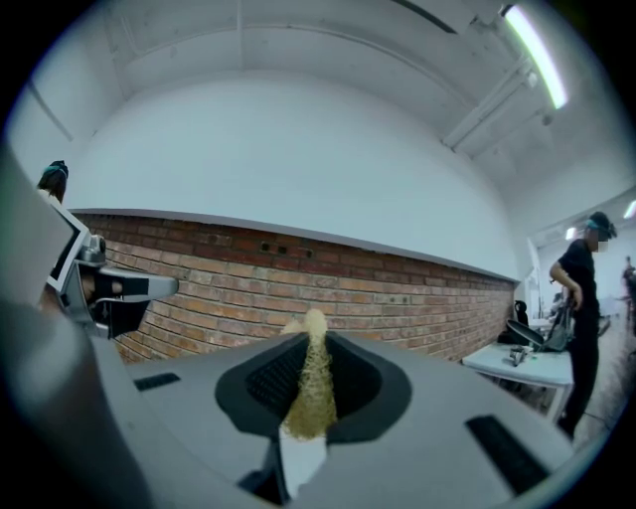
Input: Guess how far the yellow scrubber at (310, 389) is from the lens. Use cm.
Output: 8.2
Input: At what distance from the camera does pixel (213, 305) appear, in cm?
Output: 52.3
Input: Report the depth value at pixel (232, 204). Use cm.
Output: 49.6
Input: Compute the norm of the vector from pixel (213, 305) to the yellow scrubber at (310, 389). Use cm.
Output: 62.4
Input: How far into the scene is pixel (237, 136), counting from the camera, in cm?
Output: 56.6
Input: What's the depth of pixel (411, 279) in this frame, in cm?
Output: 76.7
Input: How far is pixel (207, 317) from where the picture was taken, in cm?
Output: 50.6
